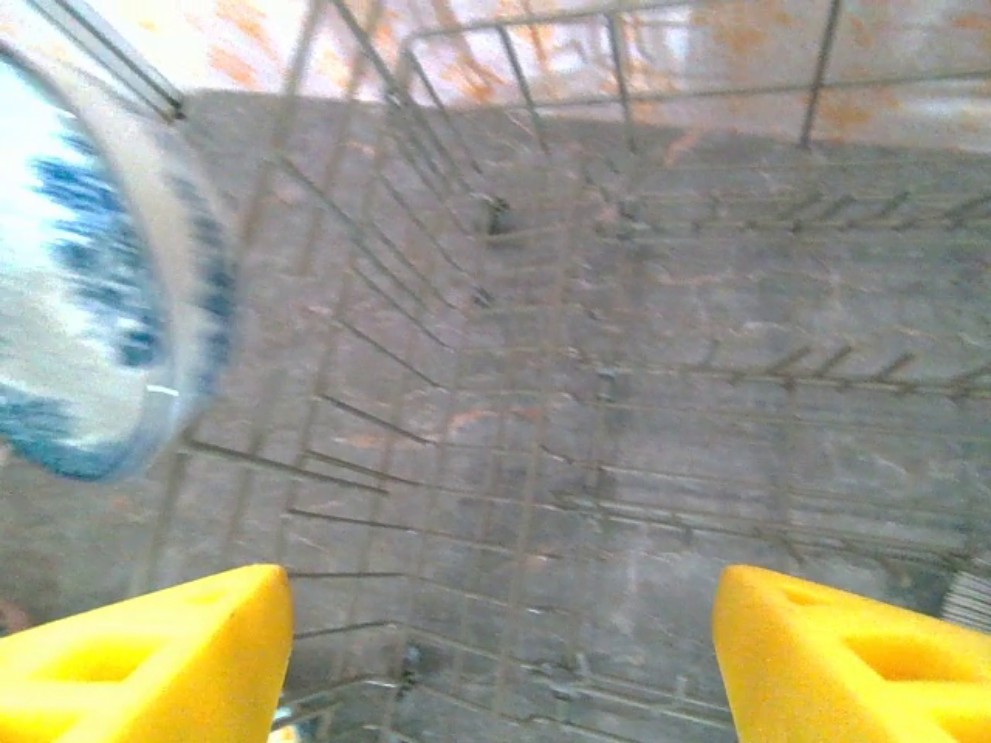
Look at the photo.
The gripper's remaining advance to be level with the blue-patterned bowl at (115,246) is 122 mm.
To bring the tool in line with the blue-patterned bowl, nudge it left.
To be aimed dead at the blue-patterned bowl, I should move in my camera view up.
